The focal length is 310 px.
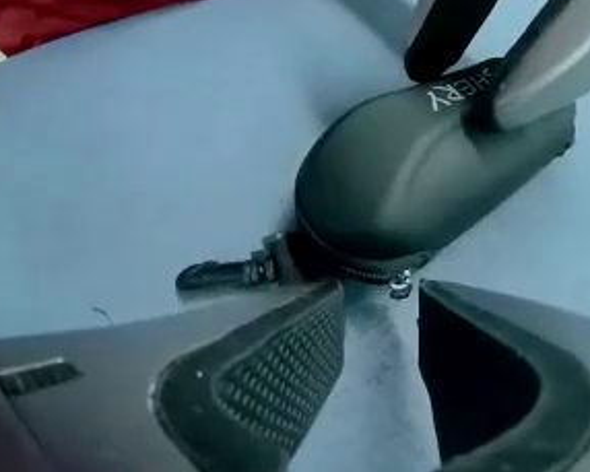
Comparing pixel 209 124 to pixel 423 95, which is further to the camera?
pixel 209 124

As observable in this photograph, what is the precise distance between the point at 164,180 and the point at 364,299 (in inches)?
4.86

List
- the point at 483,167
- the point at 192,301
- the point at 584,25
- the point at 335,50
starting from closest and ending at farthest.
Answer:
the point at 584,25, the point at 483,167, the point at 192,301, the point at 335,50

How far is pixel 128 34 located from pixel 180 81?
101mm

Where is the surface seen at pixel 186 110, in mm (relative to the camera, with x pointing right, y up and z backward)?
(-75, 78, -197)

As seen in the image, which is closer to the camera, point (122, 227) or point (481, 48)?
point (122, 227)

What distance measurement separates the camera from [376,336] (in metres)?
0.14

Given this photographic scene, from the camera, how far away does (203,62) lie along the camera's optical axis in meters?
0.22

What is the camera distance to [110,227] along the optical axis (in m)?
0.17

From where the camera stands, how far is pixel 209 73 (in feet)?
0.69

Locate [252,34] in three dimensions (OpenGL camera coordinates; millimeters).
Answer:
(-44, 164, -228)

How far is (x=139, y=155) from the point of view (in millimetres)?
183

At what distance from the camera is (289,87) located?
20.1 centimetres

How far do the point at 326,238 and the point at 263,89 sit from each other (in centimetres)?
13.8

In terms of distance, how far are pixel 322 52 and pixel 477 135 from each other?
16.7 centimetres

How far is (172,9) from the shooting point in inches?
9.92

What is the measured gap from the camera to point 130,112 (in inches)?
7.81
